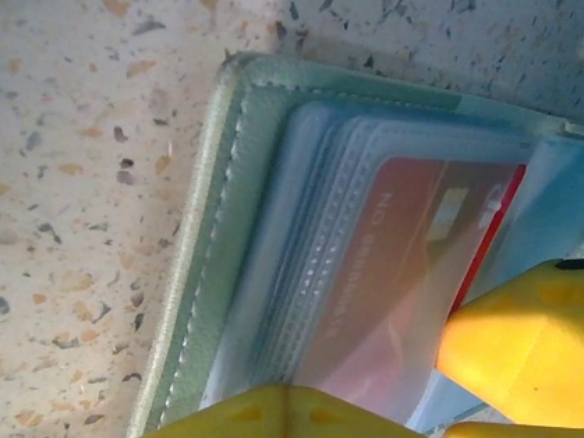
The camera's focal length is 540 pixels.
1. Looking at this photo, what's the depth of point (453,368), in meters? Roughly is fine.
Maybe 0.13 m.
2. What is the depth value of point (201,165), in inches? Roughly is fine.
I'd estimate 3 in.
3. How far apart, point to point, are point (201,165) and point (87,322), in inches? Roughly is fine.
It's about 1 in.
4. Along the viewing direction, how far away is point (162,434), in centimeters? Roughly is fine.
I'd estimate 7 cm.
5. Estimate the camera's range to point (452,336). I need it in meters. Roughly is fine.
Somewhere near 0.13 m.
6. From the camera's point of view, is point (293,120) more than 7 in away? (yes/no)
No
